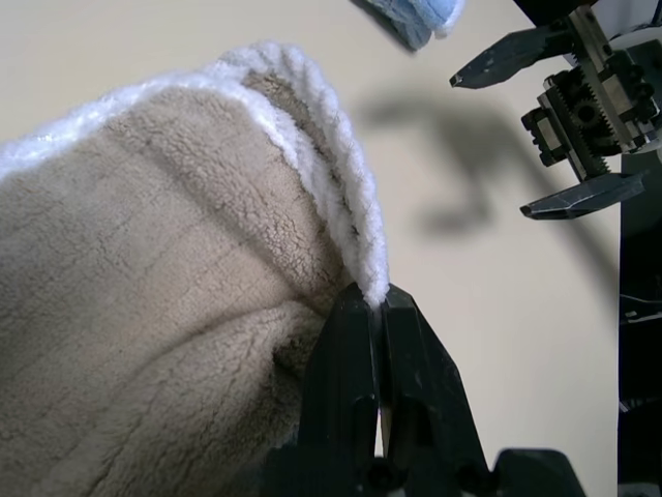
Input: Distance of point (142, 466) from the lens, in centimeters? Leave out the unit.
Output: 9.4
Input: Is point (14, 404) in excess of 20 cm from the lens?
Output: no
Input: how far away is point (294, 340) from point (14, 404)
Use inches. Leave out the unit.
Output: 2.8
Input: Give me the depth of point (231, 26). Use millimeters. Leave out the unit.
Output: 227
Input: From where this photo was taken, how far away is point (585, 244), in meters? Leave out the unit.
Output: 0.381
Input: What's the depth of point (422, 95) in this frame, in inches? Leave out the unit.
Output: 12.4
